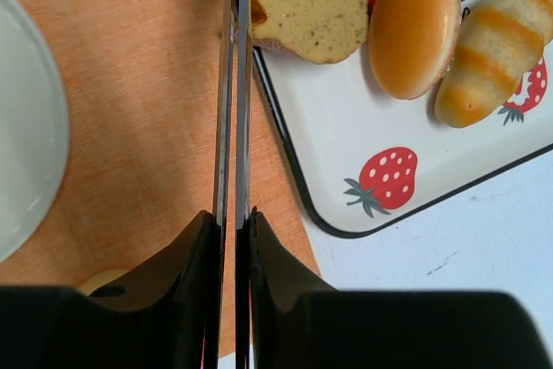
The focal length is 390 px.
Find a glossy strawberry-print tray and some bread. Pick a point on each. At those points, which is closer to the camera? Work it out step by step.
Glossy strawberry-print tray: pixel (372, 158), depth ≈ 29.2 cm
Bread: pixel (506, 32), depth ≈ 25.4 cm
Compare the depths: 25.4 < 29.2
Answer: bread
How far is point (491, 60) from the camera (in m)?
0.258
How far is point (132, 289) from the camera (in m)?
0.075
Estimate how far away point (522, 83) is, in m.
0.307
